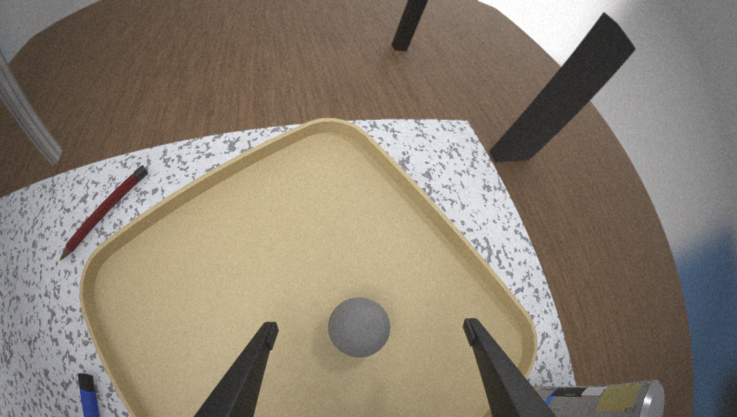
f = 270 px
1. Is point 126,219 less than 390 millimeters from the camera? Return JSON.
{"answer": true}
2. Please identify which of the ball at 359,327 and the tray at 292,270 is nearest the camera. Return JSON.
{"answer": "ball"}
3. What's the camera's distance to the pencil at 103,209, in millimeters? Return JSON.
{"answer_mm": 151}
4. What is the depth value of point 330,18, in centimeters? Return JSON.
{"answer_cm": 174.4}
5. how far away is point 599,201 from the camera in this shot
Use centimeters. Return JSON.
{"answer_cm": 158.8}
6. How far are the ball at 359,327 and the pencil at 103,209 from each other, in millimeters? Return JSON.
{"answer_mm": 238}
